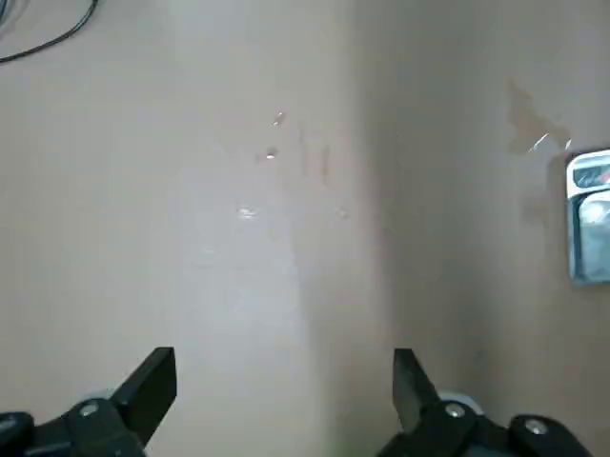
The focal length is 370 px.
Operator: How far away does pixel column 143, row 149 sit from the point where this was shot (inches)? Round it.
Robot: 23 in.
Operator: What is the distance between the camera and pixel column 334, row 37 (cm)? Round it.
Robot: 54 cm.
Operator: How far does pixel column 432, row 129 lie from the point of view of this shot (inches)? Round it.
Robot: 22 in.
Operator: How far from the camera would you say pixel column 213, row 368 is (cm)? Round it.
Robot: 65 cm.
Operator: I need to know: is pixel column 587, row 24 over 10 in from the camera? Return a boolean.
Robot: True
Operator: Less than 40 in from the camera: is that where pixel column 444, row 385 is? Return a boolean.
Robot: True
